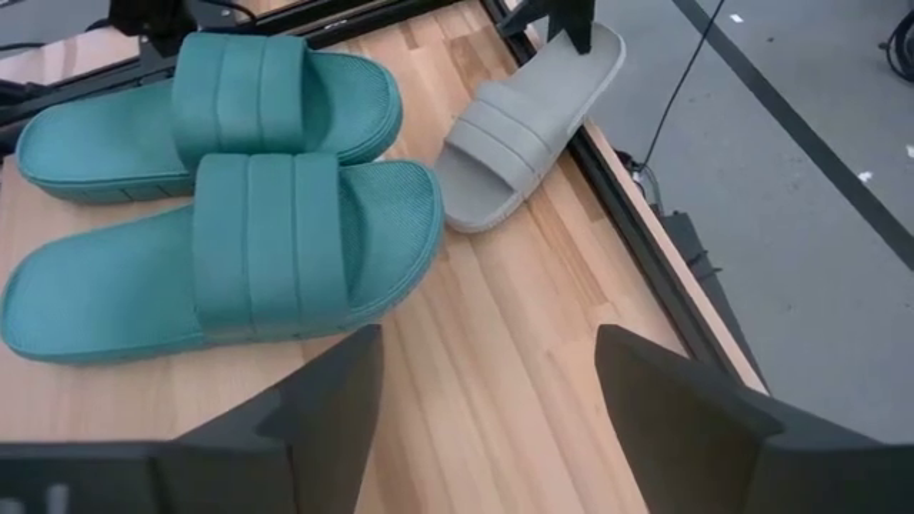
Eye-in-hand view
nearer of the teal slide at (296, 250) and the grey slide at (511, 130): The teal slide
true width of the grey slide at (511, 130): 0.099 meters
